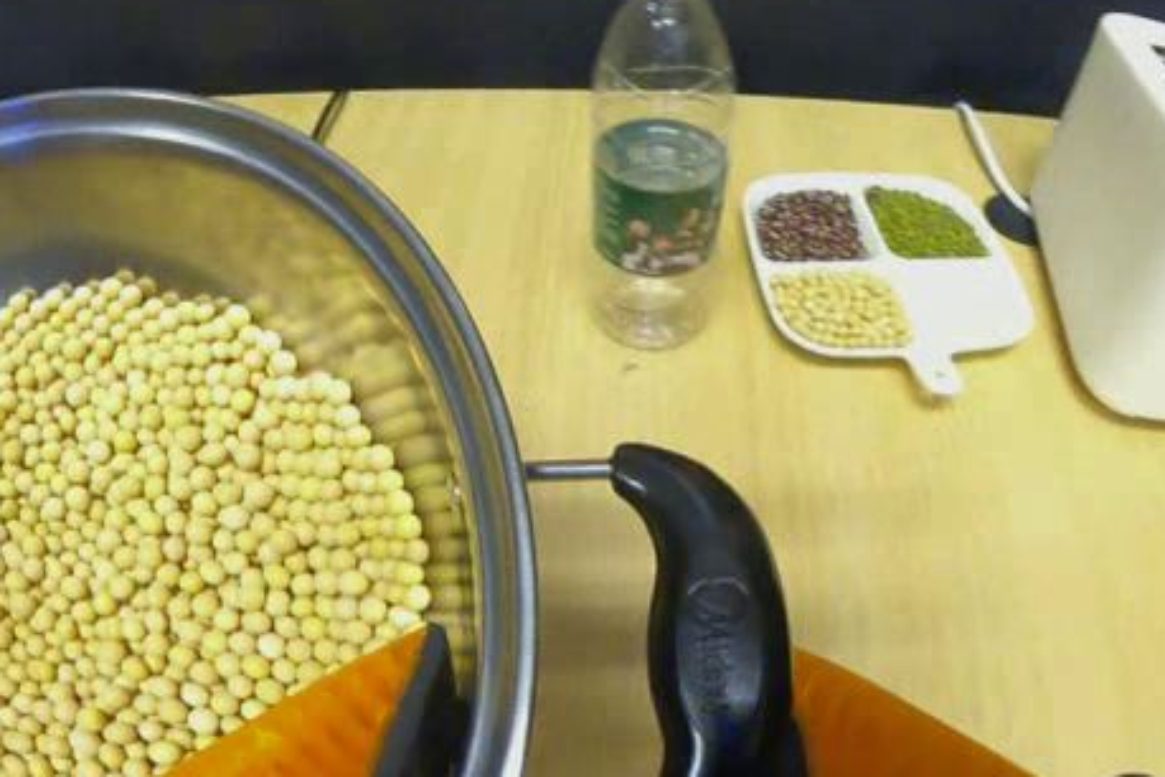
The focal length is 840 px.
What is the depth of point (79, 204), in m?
0.196
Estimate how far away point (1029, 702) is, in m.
0.273
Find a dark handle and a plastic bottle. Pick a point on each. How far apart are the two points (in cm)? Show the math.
Dark handle: at (719, 620), depth ~ 11.5 cm
Plastic bottle: at (661, 82), depth ~ 29.3 cm
Gap in the image plane ~ 15.7 cm
Depth gap = 29.3 - 11.5 = 17.8 cm
Distance = sqrt(gap in the image plane**2 + depth gap**2) = sqrt(15.7**2 + 17.8**2) = 23.7 cm
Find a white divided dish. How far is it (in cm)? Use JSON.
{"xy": [965, 298], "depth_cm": 41.8}
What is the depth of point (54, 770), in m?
0.138
